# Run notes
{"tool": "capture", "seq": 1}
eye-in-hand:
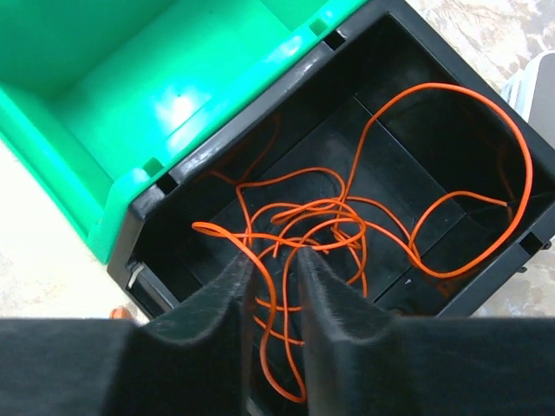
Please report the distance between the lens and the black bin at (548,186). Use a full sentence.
Along the camera's viewing axis, the black bin at (548,186) is 0.149 m out.
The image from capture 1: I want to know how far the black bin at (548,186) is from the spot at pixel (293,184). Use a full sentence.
As the crow flies, the black bin at (548,186) to the spot at pixel (293,184) is 0.124 m.
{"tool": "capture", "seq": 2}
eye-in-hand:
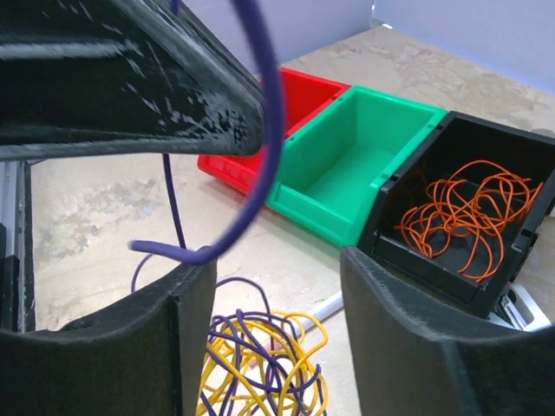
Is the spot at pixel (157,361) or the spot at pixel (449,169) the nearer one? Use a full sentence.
From the camera's viewpoint, the closer of the spot at pixel (157,361) and the spot at pixel (449,169) is the spot at pixel (157,361).
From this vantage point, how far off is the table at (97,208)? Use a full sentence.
Seen from the camera, the table at (97,208) lies at a depth of 0.511 m.
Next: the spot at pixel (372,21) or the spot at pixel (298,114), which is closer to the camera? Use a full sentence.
In this photo, of the spot at pixel (372,21) and the spot at pixel (298,114), the one closer to the camera is the spot at pixel (298,114).
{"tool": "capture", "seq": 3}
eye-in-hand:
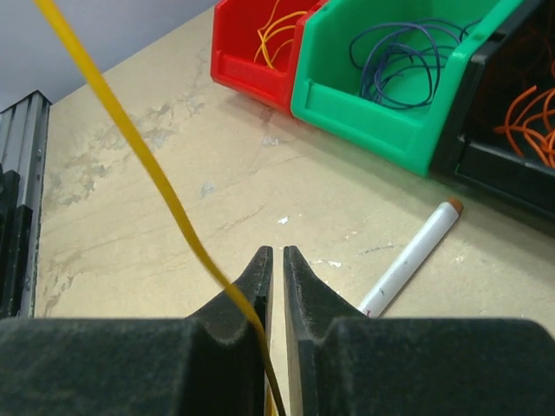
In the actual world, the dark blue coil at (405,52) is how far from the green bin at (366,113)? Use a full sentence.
Measured point to point, the dark blue coil at (405,52) and the green bin at (366,113) are 0.113 m apart.
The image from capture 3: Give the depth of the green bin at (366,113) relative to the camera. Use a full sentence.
The green bin at (366,113) is at a depth of 0.245 m.
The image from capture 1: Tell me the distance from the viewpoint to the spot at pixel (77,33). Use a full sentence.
The distance from the camera to the spot at pixel (77,33) is 0.206 m.
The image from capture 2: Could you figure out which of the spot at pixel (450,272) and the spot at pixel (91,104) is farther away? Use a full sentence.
Of the pair the spot at pixel (450,272) and the spot at pixel (91,104), the one farther out is the spot at pixel (450,272).
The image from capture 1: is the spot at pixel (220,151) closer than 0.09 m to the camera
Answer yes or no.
no
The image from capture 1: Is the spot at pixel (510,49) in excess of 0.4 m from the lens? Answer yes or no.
no
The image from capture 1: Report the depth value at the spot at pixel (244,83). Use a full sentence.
In camera coordinates, the spot at pixel (244,83) has a depth of 0.152 m.
